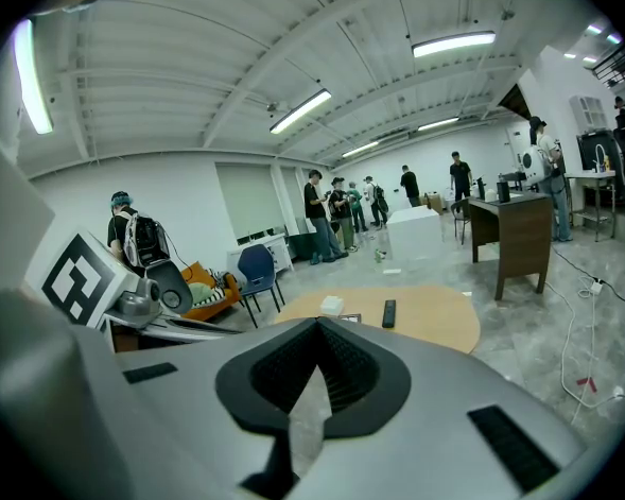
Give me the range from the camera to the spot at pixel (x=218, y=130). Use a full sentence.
The depth at the spot at pixel (x=218, y=130) is 6.1 ft.
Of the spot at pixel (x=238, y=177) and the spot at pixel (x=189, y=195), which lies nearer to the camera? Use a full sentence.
Between the spot at pixel (x=238, y=177) and the spot at pixel (x=189, y=195), the one that comes first in depth is the spot at pixel (x=189, y=195).
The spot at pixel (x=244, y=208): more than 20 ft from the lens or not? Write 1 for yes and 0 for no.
0
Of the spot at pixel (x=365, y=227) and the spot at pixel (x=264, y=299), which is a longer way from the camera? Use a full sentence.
Seen from the camera, of the spot at pixel (x=365, y=227) and the spot at pixel (x=264, y=299) the further one is the spot at pixel (x=365, y=227).
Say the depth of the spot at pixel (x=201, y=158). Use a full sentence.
The camera's distance to the spot at pixel (x=201, y=158) comes out to 7.5 ft.
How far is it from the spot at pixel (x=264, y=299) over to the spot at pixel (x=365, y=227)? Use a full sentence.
As the crow flies, the spot at pixel (x=264, y=299) to the spot at pixel (x=365, y=227) is 13.7 ft.
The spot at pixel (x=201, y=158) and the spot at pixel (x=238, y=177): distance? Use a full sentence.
distance from the spot at pixel (x=201, y=158) to the spot at pixel (x=238, y=177) is roughly 3.0 ft
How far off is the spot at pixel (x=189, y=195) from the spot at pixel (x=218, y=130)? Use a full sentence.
Measured in 3D, the distance from the spot at pixel (x=218, y=130) to the spot at pixel (x=189, y=195) is 3.8 ft.
